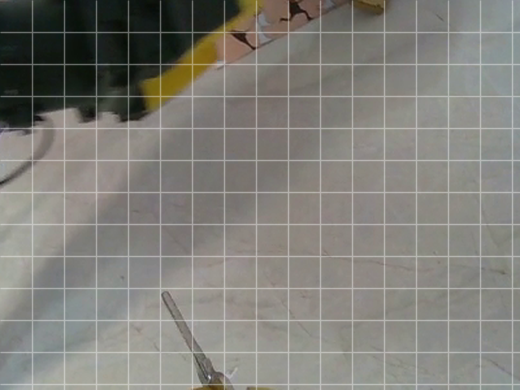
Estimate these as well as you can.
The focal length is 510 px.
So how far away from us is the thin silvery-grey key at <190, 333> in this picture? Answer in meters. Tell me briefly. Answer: Close to 0.332m.
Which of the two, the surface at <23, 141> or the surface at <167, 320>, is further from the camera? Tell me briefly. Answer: Farther: the surface at <23, 141>
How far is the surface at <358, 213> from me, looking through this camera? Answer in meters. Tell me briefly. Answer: I'd say 0.322m.
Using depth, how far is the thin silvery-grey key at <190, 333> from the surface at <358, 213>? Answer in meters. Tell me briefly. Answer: Just about 0.134m.
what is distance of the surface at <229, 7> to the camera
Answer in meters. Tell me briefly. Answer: 0.246m or so.
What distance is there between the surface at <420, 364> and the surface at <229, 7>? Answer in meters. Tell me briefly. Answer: 0.198m
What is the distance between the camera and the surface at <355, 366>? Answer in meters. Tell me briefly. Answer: Its depth is about 0.270m.
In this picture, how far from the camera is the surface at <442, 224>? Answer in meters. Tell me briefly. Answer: It's 0.291m away.
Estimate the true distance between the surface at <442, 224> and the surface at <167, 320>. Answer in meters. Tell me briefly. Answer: 0.190m
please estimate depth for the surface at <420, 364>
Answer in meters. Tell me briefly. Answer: About 0.256m from the camera.
